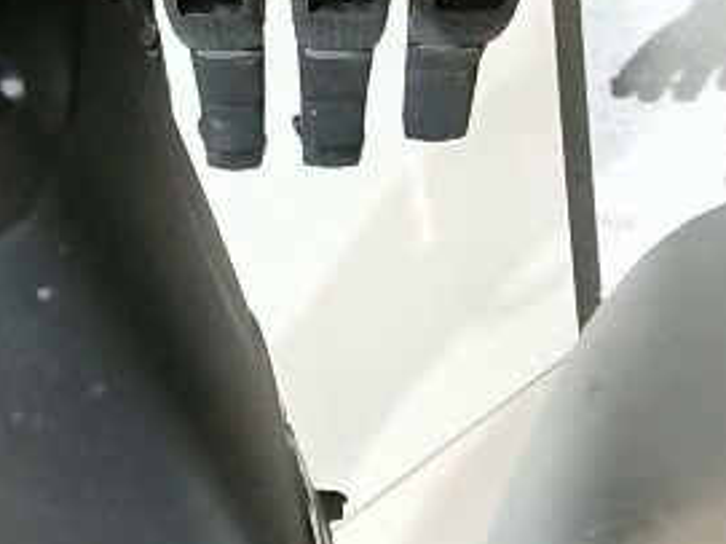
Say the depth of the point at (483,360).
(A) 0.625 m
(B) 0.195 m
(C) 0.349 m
A
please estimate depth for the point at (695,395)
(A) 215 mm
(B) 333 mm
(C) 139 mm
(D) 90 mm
C
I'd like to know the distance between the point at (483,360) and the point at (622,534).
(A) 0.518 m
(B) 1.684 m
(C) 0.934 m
A
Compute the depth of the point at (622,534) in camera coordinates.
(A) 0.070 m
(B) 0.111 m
B
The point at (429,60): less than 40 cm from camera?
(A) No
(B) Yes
B
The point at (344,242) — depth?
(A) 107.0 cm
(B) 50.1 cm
B
